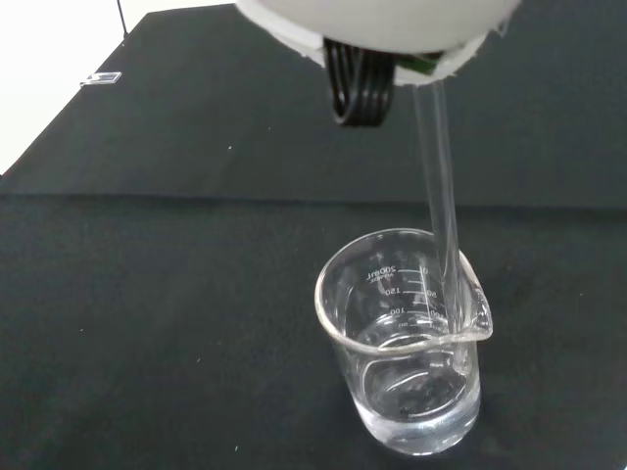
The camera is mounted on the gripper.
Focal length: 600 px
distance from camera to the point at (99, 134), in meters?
about 0.58 meters

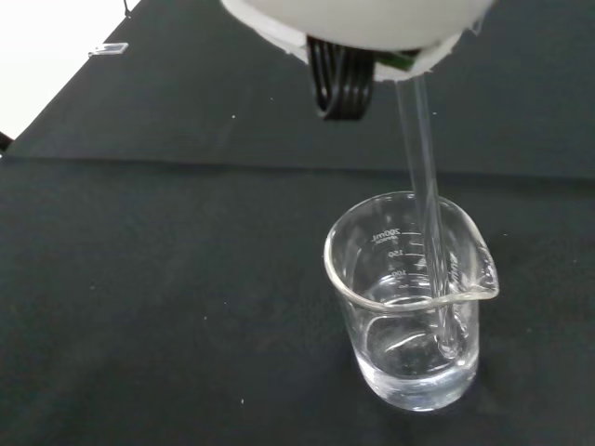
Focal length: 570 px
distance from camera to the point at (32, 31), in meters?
about 2.53 meters

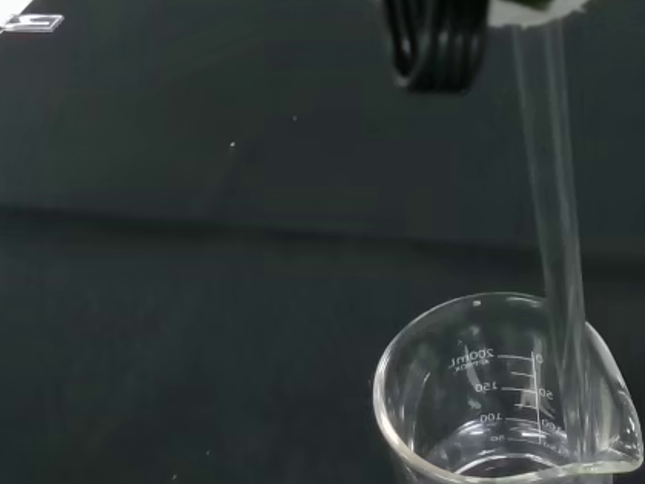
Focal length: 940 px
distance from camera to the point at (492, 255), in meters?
about 0.43 meters

